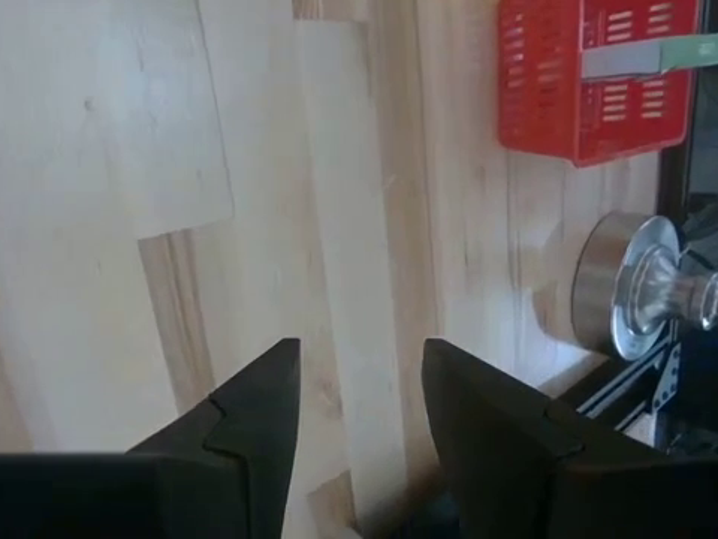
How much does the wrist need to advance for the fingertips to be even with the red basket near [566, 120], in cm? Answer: Close to 17.7 centimetres.
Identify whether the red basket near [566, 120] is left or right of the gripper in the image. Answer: For the red basket near [566, 120], it's right.
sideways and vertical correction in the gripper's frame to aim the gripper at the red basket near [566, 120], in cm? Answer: Move 12.4 centimetres to the right and 4.1 centimetres up.
